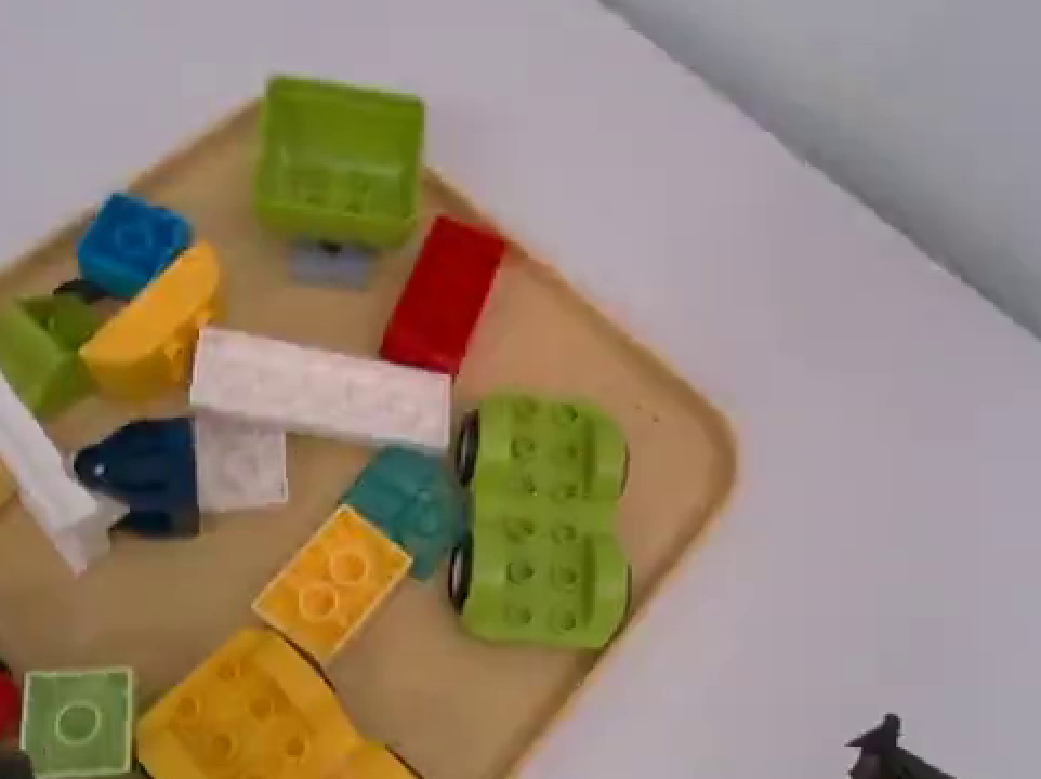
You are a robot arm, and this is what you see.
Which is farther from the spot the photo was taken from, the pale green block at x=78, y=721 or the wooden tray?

wooden tray

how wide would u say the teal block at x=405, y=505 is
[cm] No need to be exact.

4

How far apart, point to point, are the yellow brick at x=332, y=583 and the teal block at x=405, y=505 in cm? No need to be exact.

4

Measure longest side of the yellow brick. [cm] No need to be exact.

5

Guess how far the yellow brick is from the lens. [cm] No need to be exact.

29

